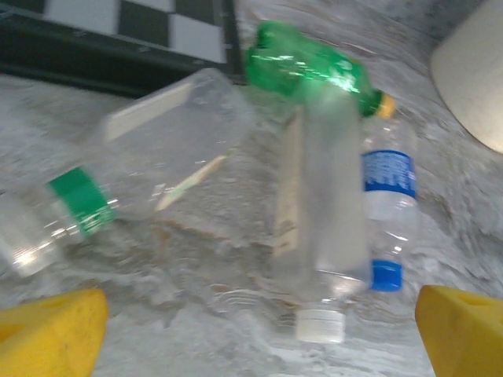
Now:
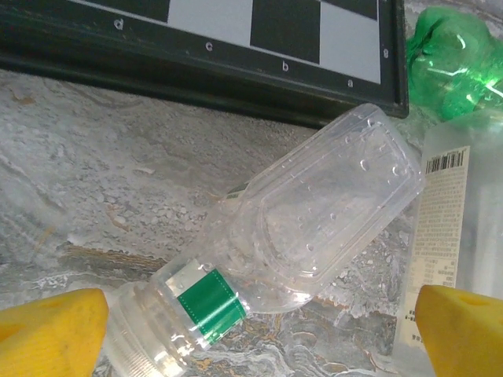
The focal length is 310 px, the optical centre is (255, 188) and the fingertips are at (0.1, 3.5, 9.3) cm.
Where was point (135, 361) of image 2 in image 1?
[16, 244]
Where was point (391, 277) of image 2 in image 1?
[267, 216]
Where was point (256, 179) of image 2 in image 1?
[118, 116]
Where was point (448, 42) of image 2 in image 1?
[271, 39]
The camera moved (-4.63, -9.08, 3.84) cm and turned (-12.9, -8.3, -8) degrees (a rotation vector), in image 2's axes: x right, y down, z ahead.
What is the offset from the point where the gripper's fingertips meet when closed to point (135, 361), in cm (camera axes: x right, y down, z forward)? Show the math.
Match in image 1: (16, 244)
Lens distortion: small
Without the rotation = (16, 244) rotated by (12.9, 8.3, 8) degrees = (81, 144)
Parallax in y = 144 - 361 = -217 px
Pixels from centre = 144 - 188 = -44 px
Depth = (focal length * move down - pixels from centre * move ahead) / parallax = (310 * (-9.08) - (-44) * 3.84) / (-217) = (-2814.8 - (-168.96)) / (-217) = -2645.84 / (-217) = 12.2 cm
Right of the camera = (x - centre x) * depth / focal length = (135 - 255) * 12.2 / 310 = -4.7 cm
Down from the camera = (y - centre y) * depth / focal length = (361 - 188) * 12.2 / 310 = 6.8 cm
Offset = (right, down, depth) - fingertips = (-4.7, 6.8, 12.2) - (0.1, 3.5, 9.3) = (-4.8, 3.3, 2.9) cm
Between the fingers? no
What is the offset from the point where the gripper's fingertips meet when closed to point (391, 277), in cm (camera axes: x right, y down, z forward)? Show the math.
Match in image 1: (267, 216)
Lens distortion: small
Without the rotation = (267, 216) rotated by (12.9, 8.3, 8) degrees = (314, 151)
Parallax in y = 151 - 277 = -126 px
Pixels from centre = 151 - 188 = -37 px
Depth = (focal length * move down - pixels from centre * move ahead) / parallax = (310 * (-9.08) - (-37) * 3.84) / (-126) = (-2814.8 - (-142.08)) / (-126) = -2672.72 / (-126) = 21.2 cm
Right of the camera = (x - centre x) * depth / focal length = (391 - 255) * 21.2 / 310 = 9.3 cm
Down from the camera = (y - centre y) * depth / focal length = (277 - 188) * 21.2 / 310 = 6.1 cm
Offset = (right, down, depth) - fingertips = (9.3, 6.1, 21.2) - (0.1, 3.5, 9.3) = (9.2, 2.6, 11.9) cm
Between the fingers? no
